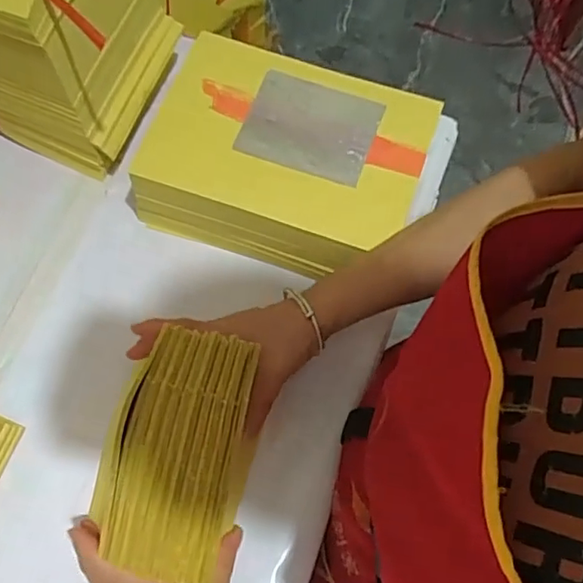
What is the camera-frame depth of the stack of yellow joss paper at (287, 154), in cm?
49.5
